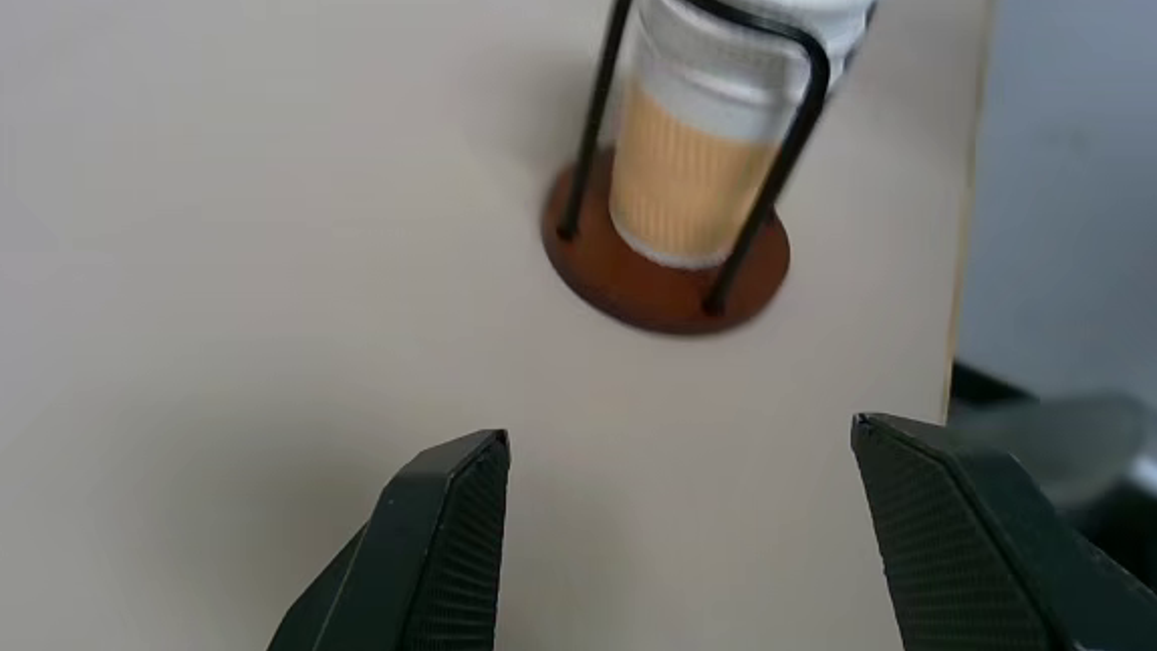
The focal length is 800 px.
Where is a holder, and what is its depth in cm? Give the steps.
Pixel: (654, 297)
Endpoints: (636, 326), (741, 10)
Apparent size = √((741 − 636)² + (326 − 10)²) = 333 px
Actual size ≈ 11.1 cm
Distance = focal length × actual size ÷ apparent size = 800 × 11.1 ÷ 333 = 26.7 cm
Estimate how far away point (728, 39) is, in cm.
23.1
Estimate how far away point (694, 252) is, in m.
0.296
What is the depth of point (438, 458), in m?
0.088
